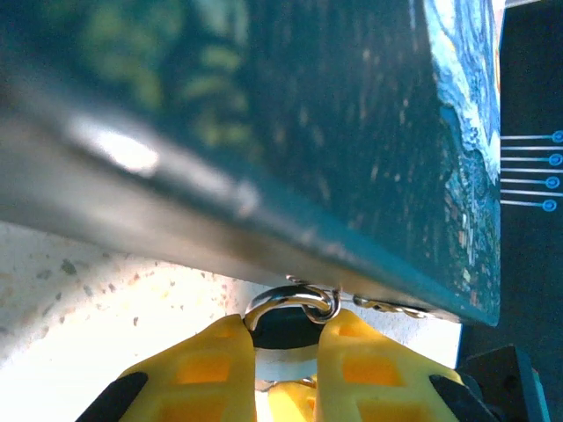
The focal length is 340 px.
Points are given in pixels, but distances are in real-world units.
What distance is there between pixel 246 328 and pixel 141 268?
0.049 metres

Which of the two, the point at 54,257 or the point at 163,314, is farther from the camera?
the point at 163,314

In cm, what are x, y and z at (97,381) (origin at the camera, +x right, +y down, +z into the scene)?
(-5.7, 5.3, 10.5)

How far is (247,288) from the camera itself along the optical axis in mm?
153

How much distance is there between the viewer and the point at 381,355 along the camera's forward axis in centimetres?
7.0

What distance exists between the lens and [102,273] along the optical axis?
0.103 m

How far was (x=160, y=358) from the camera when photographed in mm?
68

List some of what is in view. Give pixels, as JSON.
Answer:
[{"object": "tin", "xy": [290, 114]}]

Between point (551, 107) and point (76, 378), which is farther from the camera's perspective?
point (551, 107)

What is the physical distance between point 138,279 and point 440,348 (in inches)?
17.91

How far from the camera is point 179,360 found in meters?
0.068

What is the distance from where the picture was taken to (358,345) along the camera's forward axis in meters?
0.073

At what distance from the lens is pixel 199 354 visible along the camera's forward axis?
70 mm

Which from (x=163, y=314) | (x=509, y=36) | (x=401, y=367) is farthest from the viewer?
(x=509, y=36)

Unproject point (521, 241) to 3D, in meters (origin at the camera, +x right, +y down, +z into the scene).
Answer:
(0.394, 0.051, 0.557)

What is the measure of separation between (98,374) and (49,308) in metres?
0.028

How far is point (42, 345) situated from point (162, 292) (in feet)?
0.121

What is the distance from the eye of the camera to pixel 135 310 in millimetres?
113
